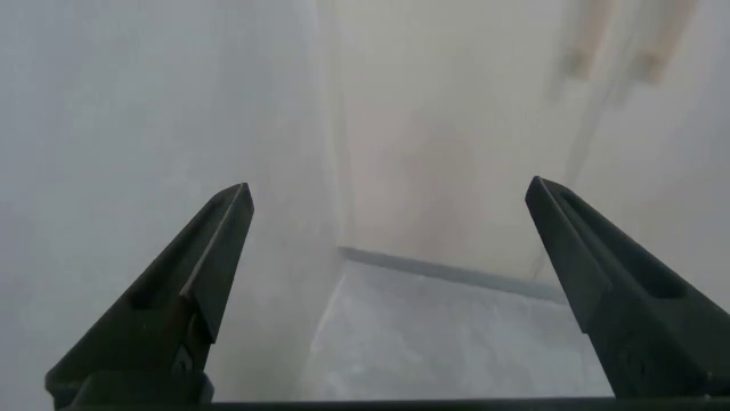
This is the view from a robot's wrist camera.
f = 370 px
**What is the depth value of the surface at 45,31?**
24.6 centimetres.

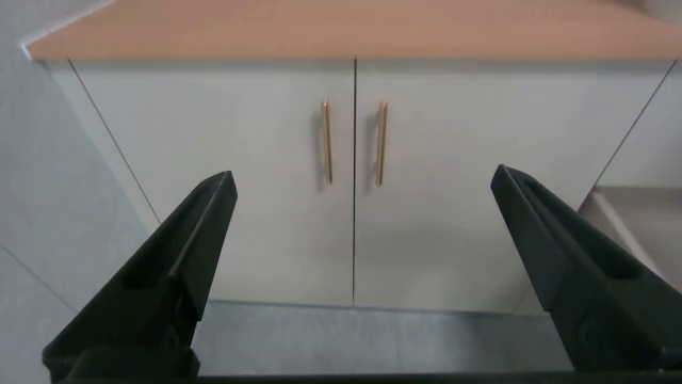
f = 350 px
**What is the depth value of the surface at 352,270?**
76.4 centimetres.

